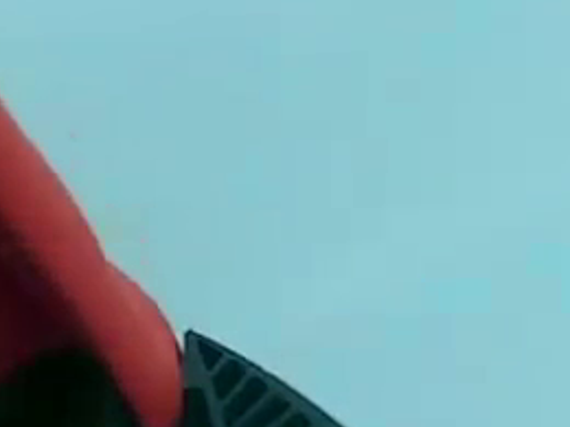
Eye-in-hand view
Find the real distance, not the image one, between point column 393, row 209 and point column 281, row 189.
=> 67 millimeters
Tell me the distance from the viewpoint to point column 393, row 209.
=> 565 millimeters
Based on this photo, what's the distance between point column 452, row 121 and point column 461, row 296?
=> 109 millimeters
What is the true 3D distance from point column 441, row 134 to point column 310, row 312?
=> 128 millimeters
